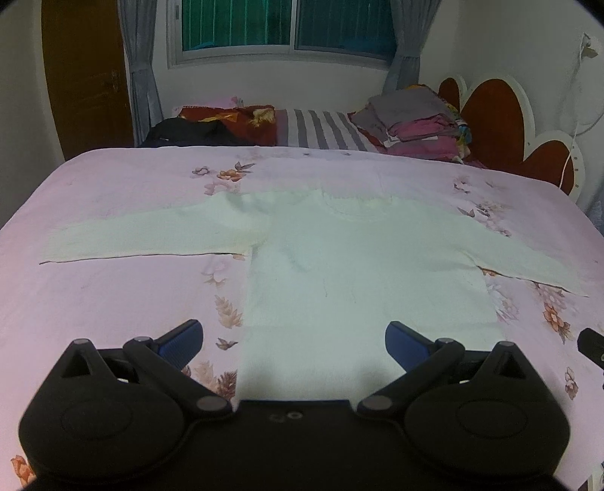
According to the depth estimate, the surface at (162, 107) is 171cm from the camera.
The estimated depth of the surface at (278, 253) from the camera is 40cm.
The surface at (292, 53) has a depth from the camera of 160cm.
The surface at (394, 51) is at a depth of 160cm.
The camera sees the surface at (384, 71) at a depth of 168cm.
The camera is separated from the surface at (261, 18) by 141cm.
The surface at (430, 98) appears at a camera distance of 142cm.
